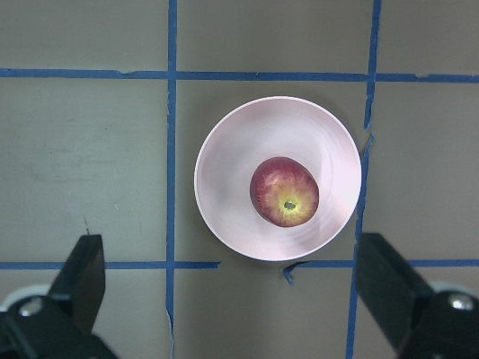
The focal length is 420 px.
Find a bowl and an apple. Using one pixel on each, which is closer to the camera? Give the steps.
Bowl: at (286, 126), depth ~ 49.8 cm
Apple: at (284, 190), depth ~ 43.9 cm
Depths: 43.9 < 49.8
Closer: apple
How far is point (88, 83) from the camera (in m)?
0.489
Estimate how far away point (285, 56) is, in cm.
49.4
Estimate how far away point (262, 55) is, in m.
0.493
